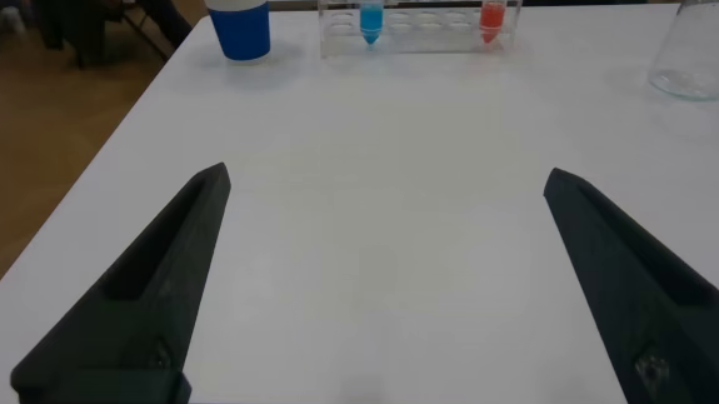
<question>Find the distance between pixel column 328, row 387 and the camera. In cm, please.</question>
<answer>Somewhere near 22 centimetres.</answer>
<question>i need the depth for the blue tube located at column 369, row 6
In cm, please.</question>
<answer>That's 46 centimetres.</answer>
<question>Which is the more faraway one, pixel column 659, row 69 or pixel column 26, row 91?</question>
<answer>I think pixel column 26, row 91.</answer>
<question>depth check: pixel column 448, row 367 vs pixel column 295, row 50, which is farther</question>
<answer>Pixel column 295, row 50 sits farther back.</answer>
